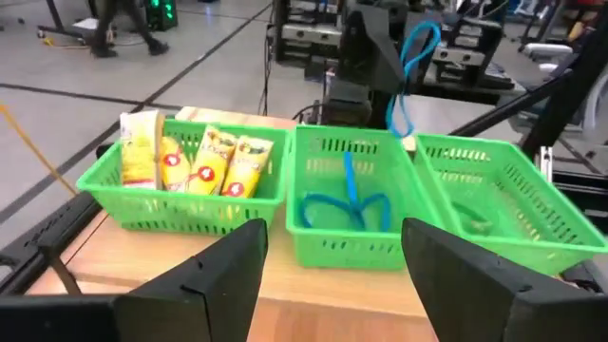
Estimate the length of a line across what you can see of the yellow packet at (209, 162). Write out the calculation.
Actual size ≈ 2.8 cm
Opposite edges: (196, 158), (227, 169)
Size in pixels = √((227 − 196)² + (169 − 158)²) = 33 px
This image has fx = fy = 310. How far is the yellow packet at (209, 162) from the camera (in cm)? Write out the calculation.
Depth = focal length × actual size / size in pixels = 310 × 2.8 / 33 = 26.3 cm
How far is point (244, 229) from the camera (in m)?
0.094
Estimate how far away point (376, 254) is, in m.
0.228
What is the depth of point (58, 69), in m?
2.898
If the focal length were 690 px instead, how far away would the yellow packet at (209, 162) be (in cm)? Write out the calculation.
Depth = focal length × actual size / size in pixels = 690 × 2.8 / 33 = 58.5 cm
